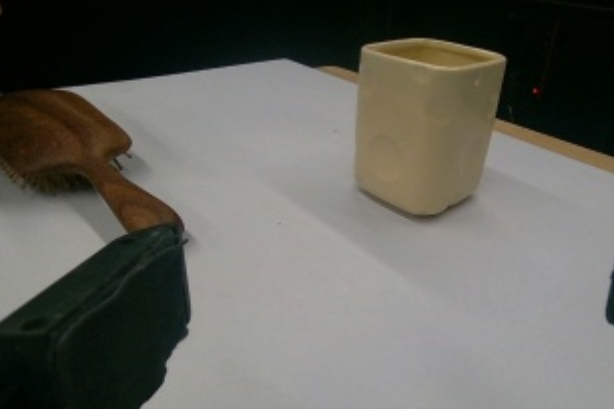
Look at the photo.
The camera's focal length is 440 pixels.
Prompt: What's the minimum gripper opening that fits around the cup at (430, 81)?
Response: The cup at (430, 81): about 97 millimeters.

